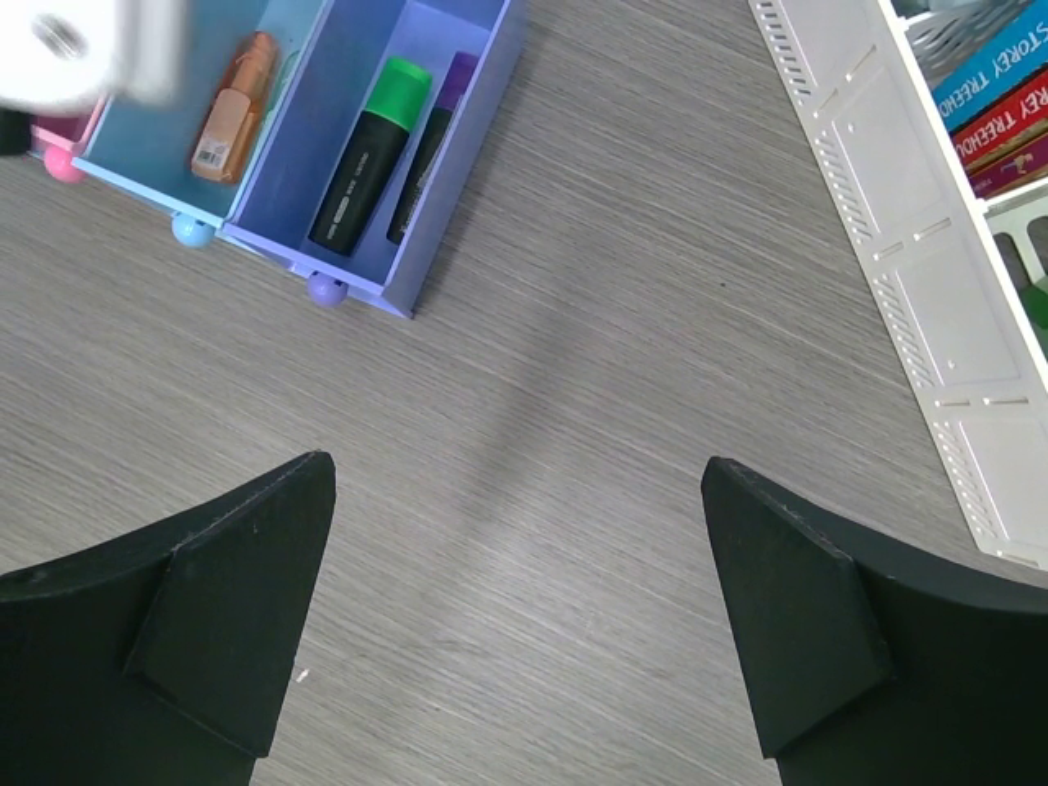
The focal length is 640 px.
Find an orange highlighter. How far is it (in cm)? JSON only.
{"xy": [238, 110], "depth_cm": 33.5}
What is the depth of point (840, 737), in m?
0.08
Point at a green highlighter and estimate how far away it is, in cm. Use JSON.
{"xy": [398, 97], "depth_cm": 32.8}
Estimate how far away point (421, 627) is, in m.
0.34
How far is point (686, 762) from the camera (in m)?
0.33
